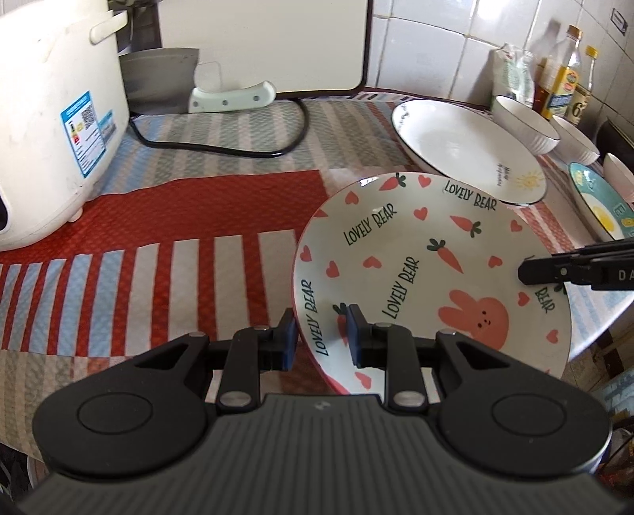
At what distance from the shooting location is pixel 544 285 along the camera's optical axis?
0.558 ft

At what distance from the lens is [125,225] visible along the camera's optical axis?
0.217 meters

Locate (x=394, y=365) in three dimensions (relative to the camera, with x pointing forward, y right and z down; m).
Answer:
(0.078, 0.021, 0.035)

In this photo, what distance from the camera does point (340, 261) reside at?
186mm

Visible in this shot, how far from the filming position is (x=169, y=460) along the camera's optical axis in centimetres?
3.9

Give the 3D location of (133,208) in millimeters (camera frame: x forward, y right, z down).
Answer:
(228, -168, -32)

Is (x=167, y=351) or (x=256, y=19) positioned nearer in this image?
(x=167, y=351)

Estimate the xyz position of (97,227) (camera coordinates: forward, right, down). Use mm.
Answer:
(212, -201, -15)

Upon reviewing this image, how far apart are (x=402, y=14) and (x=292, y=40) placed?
18.1 cm

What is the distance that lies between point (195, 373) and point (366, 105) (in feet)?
1.304

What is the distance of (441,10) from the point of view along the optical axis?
32.3 cm

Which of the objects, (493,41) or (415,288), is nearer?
(415,288)

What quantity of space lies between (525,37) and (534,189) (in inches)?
14.99

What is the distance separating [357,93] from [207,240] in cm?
30.3

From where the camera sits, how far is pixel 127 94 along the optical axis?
300 mm

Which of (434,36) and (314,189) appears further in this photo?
(434,36)

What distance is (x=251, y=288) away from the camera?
0.196m

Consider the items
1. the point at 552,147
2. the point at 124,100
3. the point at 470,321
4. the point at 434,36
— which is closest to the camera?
the point at 470,321

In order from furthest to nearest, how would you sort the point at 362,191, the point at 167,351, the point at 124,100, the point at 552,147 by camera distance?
the point at 552,147, the point at 124,100, the point at 362,191, the point at 167,351

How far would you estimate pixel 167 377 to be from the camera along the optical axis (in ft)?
0.213

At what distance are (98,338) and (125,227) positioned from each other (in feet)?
0.328

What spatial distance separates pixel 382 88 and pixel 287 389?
44.6 centimetres

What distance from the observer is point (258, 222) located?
0.232 metres
